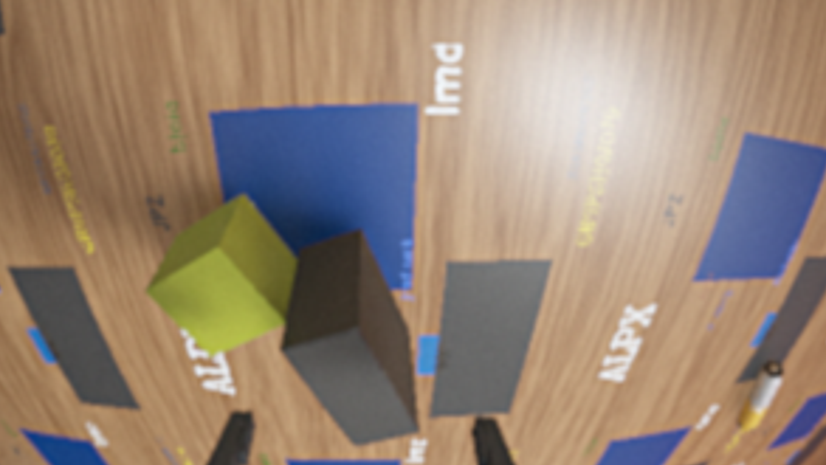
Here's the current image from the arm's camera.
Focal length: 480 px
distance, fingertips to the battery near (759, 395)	30 centimetres.
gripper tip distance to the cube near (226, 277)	7 centimetres.
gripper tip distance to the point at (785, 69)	23 centimetres.
